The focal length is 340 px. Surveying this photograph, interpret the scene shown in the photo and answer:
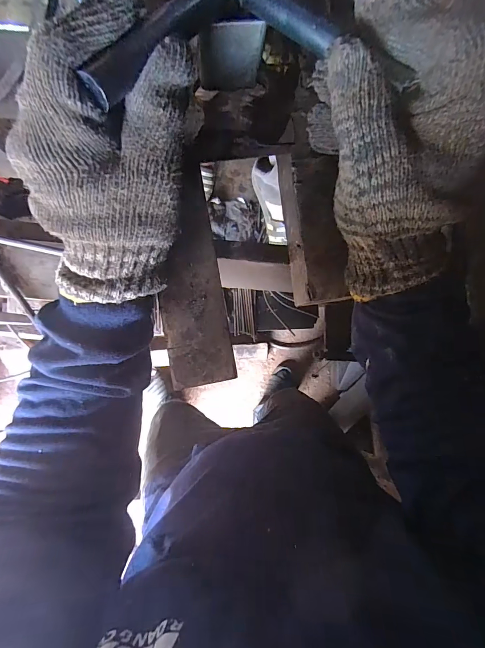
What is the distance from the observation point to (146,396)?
1172 millimetres

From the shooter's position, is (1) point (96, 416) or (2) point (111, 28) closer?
(2) point (111, 28)

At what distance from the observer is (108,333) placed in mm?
213

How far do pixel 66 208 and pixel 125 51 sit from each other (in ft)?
0.258

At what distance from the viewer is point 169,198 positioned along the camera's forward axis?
188mm

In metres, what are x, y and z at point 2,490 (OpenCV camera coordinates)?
(-0.164, 0.113, 0.231)

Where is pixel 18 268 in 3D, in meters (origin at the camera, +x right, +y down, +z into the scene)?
(-0.188, -0.046, 0.284)

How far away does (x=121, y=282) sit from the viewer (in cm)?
20.4

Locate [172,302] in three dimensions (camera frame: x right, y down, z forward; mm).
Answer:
(-53, -17, 255)

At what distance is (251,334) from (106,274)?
0.677 m

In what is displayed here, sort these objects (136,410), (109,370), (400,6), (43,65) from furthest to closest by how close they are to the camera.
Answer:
(136,410), (109,370), (400,6), (43,65)

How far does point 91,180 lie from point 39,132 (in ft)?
0.091

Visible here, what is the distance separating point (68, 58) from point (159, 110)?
0.041 m

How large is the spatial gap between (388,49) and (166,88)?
0.371ft

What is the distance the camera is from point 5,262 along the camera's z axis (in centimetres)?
28.2

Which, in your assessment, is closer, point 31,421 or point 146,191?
point 146,191

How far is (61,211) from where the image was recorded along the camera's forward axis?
6.97 inches

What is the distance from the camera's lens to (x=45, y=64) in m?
0.142

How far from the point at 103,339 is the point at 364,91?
198mm

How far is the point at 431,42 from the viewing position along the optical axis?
0.525 ft

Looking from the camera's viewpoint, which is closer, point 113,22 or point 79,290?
point 113,22

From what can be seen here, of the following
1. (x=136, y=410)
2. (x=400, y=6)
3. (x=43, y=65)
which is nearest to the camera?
(x=43, y=65)

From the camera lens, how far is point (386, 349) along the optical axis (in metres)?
0.259
